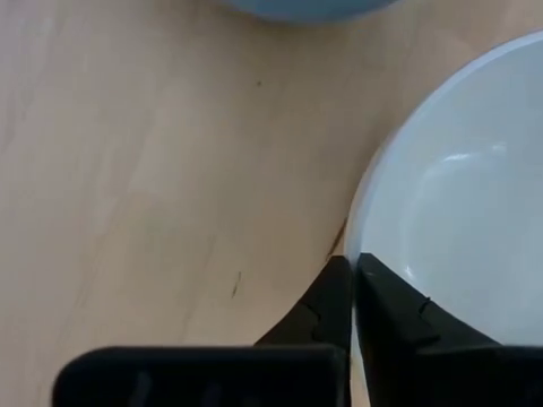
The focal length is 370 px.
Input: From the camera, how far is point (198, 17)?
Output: Estimated at 0.172 metres.
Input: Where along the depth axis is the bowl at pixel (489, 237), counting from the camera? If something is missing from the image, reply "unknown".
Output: 0.138 metres.
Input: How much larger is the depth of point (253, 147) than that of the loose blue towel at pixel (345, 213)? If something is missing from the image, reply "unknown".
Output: unknown
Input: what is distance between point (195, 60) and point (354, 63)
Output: ~0.078 metres
